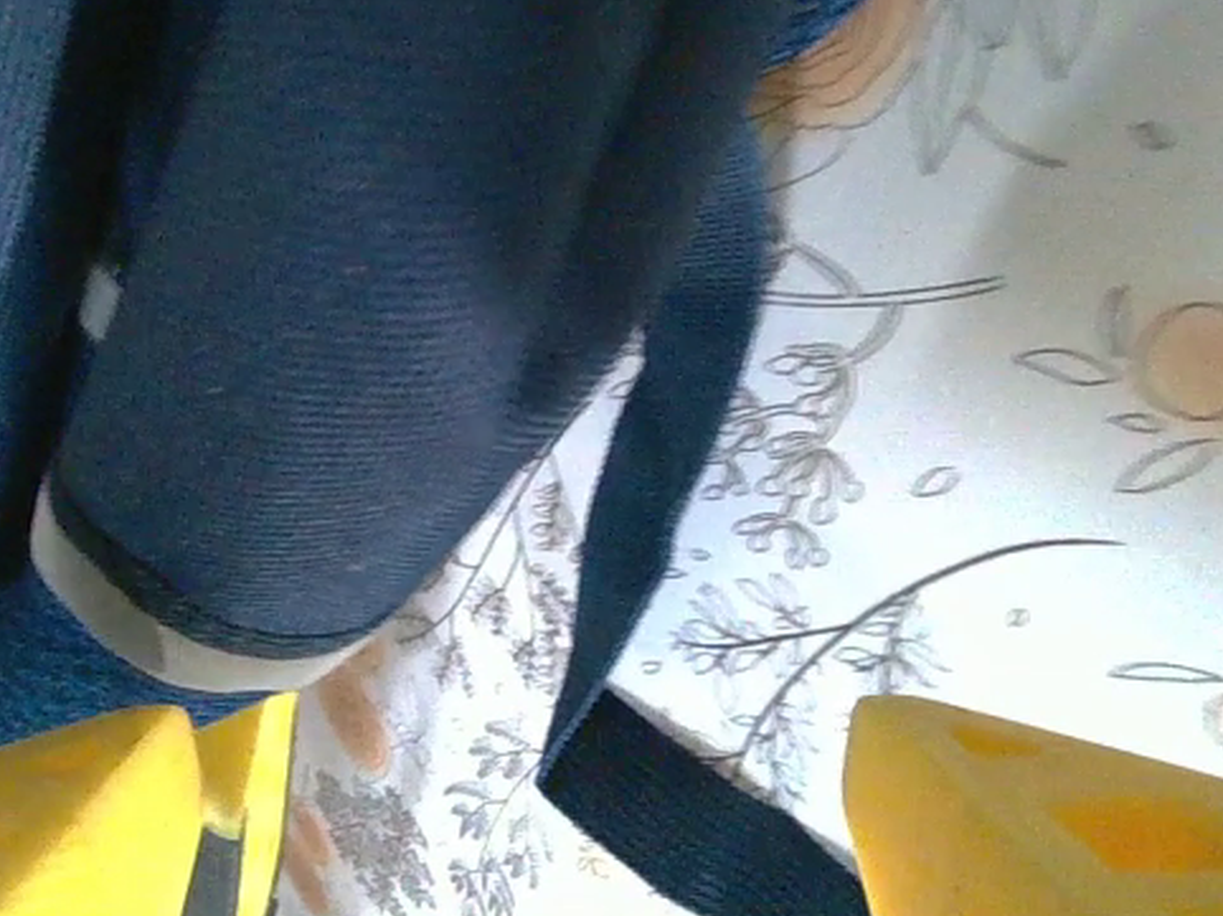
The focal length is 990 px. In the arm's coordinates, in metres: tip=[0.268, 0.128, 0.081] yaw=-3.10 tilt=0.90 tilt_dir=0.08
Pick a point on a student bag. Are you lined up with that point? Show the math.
Student bag: pixel (376, 219)
Where the gripper would land, going straight down: (919, 483)
Gap right in the image ≈ -0.010 m
Gap up in the image ≈ 0.050 m
Image right, in the arm's axes = (cos(yaw), sin(yaw)) = (cos(-3.10), sin(-3.10)) = (-0.999, -0.042)
Image up, in the arm's axes = (-sin(yaw), cos(yaw)) = (0.042, -0.999)
Move = gap right × image right + gap up × image up = -0.010 × (-0.999, -0.042) + 0.050 × (0.042, -0.999) = (0.012, -0.050) m
Target = tip + move = (0.268, 0.128) + (0.012, -0.050) = (0.280, 0.078) m
Distance to move = √(0.012² + (-0.050)²) = 0.051 m
Lined up (within 0.02 m)? 0.051 ≥ 0.02, so no
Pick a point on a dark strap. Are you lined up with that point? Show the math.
Dark strap: pixel (640, 503)
Where the gripper would land, going straight down: (919, 483)
Gap right in the image ≈ -0.043 m
Gap up in the image ≈ -0.022 m
Image right, in the arm's axes = (cos(yaw), sin(yaw)) = (cos(-3.10), sin(-3.10)) = (-0.999, -0.042)
Image up, in the arm's axes = (-sin(yaw), cos(yaw)) = (0.042, -0.999)
Move = gap right × image right + gap up × image up = -0.043 × (-0.999, -0.042) + (-0.022) × (0.042, -0.999) = (0.042, 0.024) m
Target = tip + move = (0.268, 0.128) + (0.042, 0.024) = (0.310, 0.152) m
Distance to move = √(0.042² + 0.024²) = 0.048 m
Lined up (within 0.02 m)? 0.048 ≥ 0.02, so no
